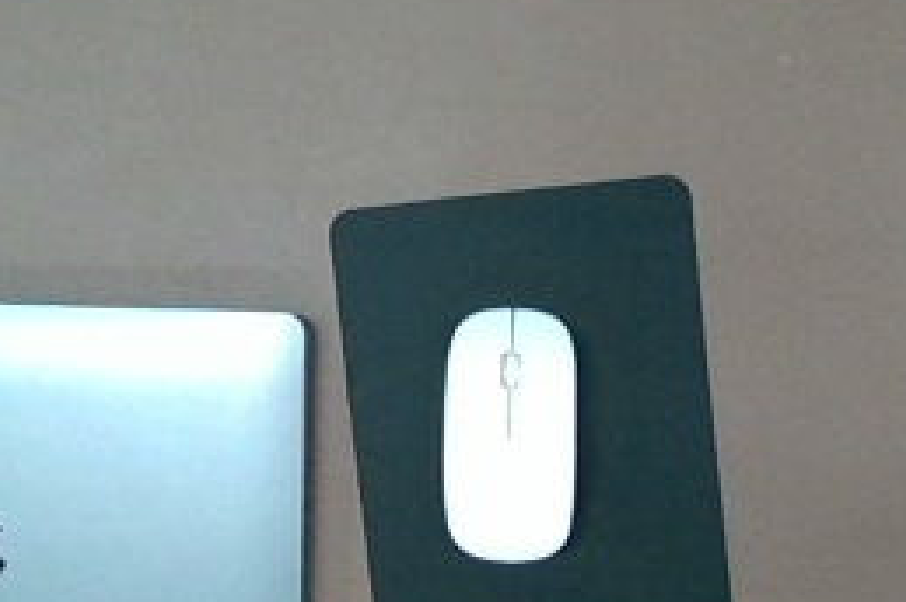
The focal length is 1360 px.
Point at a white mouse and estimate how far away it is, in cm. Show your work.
Position in the image: (512, 362)
Edge pixels: (510, 306), (510, 561)
Apparent size = 561 - 306 = 255 px
True size: about 11.5 cm
Distance from the camera = focal length * true size / apparent size = 1360 * 11.5 / 255 = 61.3 cm
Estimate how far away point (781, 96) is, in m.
0.612
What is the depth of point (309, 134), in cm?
61.2
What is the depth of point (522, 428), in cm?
60.7
